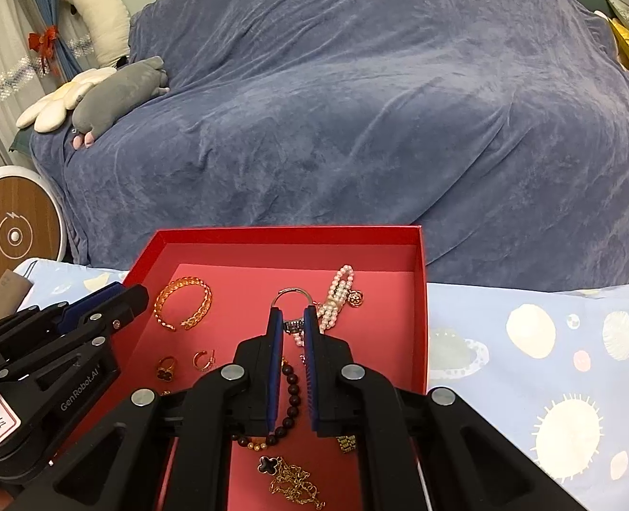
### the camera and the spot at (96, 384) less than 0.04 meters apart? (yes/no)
No

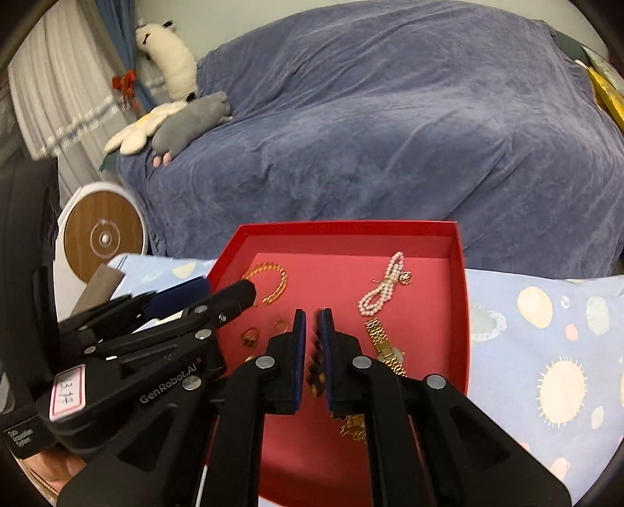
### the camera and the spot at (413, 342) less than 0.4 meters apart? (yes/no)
Yes

